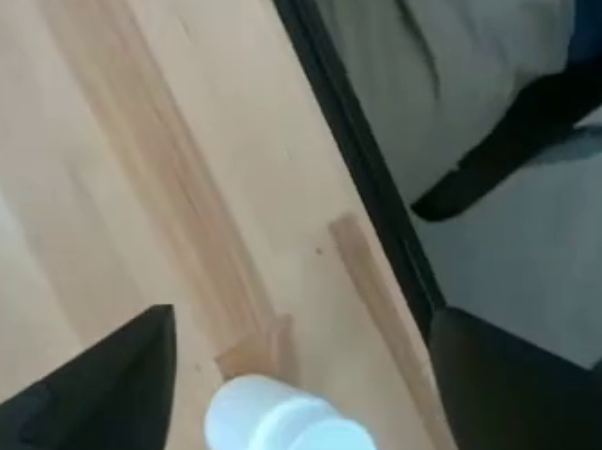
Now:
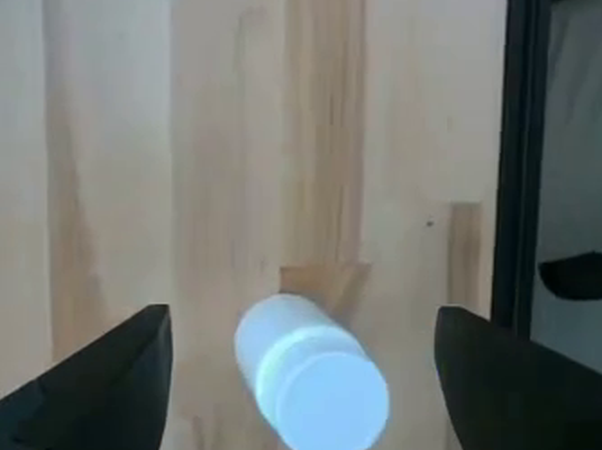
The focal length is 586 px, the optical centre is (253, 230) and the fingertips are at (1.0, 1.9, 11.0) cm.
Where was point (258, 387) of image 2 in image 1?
out of view
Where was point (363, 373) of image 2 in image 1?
[349, 433]
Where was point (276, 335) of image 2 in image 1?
[250, 432]
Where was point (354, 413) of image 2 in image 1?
out of view
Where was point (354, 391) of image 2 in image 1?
out of view
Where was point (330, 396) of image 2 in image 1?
out of view
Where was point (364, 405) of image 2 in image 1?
out of view
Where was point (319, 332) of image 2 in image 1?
[286, 410]
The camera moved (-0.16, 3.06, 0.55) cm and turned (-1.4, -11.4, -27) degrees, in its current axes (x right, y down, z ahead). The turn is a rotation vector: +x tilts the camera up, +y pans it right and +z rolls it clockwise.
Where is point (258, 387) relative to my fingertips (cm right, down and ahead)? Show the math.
Match in image 1: out of view, so can't triangulate
Depth by eye ~ 19.0 cm
Right of the camera = (x - centre x) * depth / focal length = (258 - 253) * 19.0 / 586 = 0.2 cm
Down from the camera = (y - centre y) * depth / focal length = (387 - 230) * 19.0 / 586 = 5.1 cm
Offset = (right, down, depth) - fingertips = (0.2, 5.1, 19.0) - (1.0, 1.9, 11.0) = (-0.8, 3.2, 8.0) cm
Between the fingers? no
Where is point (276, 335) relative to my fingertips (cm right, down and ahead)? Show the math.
Match in image 1: (250, 432)
Lens distortion: small
Without the rotation = (250, 432) rotated by (1.4, 11.4, 27) degrees = (275, 421)
Disparity in y = 421 - 335 = 86 px
Pixels from centre = 421 - 230 = 191 px
Depth = (focal length * move down - pixels from centre * move ahead) / disparity = (586 * 3.06 - 191 * 0.55) / 86 = (1793.16 - 105.05) / 86 = 1688.11 / 86 = 19.6 cm
Right of the camera = (x - centre x) * depth / focal length = (276 - 253) * 19.6 / 586 = 0.8 cm
Down from the camera = (y - centre y) * depth / focal length = (335 - 230) * 19.6 / 586 = 3.5 cm
Offset = (right, down, depth) - fingertips = (0.8, 3.5, 19.6) - (1.0, 1.9, 11.0) = (-0.2, 1.6, 8.6) cm
Between the fingers? no
